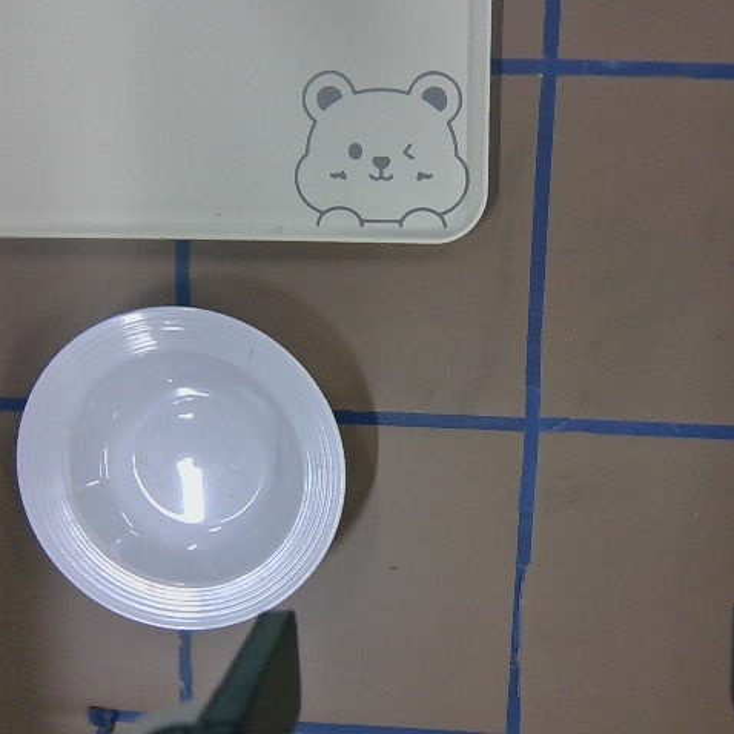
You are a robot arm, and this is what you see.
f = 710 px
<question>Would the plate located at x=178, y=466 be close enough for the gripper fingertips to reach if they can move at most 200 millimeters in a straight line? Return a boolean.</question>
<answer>false</answer>
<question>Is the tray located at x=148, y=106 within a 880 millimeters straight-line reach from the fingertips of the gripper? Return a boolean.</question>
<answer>true</answer>
